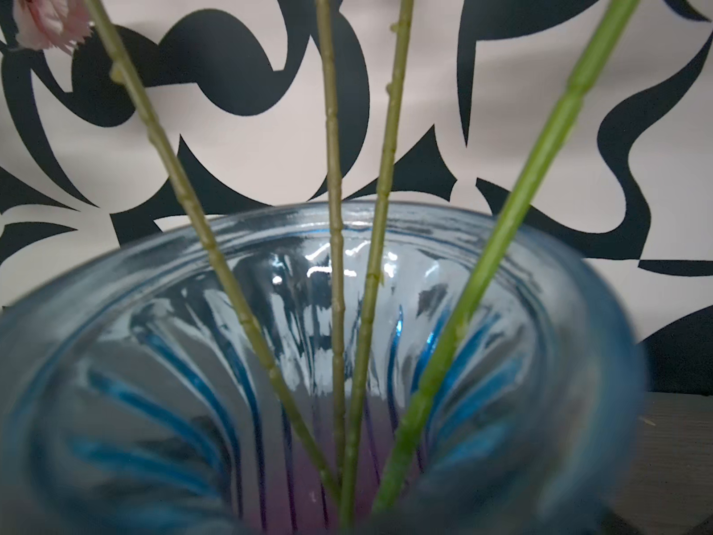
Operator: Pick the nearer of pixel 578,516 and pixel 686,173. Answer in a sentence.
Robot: Between pixel 578,516 and pixel 686,173, the lens is nearest to pixel 578,516.
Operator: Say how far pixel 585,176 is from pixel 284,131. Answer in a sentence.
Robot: A string stretched from pixel 585,176 to pixel 284,131 would measure 27.9 cm.
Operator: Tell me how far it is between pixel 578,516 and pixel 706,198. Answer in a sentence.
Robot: The estimated distance from pixel 706,198 to pixel 578,516 is 34.0 cm.
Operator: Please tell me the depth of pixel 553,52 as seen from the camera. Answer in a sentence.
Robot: Pixel 553,52 appears at a camera distance of 24.0 cm.
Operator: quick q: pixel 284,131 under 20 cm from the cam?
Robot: No
